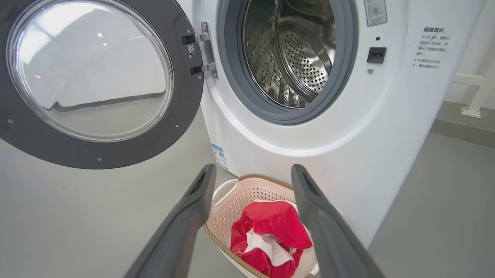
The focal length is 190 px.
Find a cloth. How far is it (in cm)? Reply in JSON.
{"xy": [270, 239], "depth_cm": 42.2}
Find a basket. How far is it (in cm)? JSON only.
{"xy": [255, 186], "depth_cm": 58.3}
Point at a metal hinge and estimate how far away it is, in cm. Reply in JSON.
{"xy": [203, 38], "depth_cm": 50.0}
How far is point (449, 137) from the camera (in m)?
0.79
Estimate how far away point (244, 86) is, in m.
0.54
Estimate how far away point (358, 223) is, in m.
0.43
